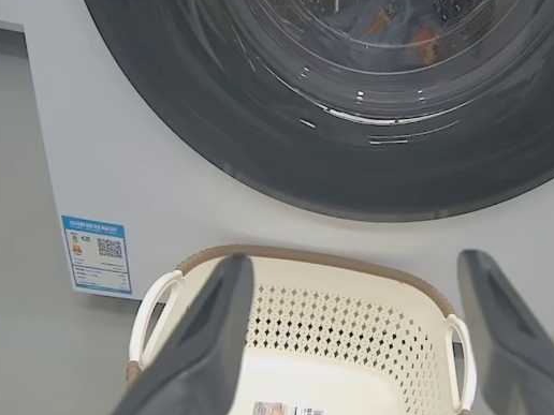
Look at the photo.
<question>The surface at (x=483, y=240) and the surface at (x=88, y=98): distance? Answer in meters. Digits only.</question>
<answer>0.39</answer>
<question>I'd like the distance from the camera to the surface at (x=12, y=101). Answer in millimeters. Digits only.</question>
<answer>980</answer>
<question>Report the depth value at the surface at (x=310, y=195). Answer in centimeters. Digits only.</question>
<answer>45</answer>
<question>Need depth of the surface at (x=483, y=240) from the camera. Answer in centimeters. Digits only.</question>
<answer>50</answer>
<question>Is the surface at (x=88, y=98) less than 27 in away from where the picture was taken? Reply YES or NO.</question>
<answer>YES.</answer>
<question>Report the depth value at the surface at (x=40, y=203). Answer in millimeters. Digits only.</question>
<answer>761</answer>
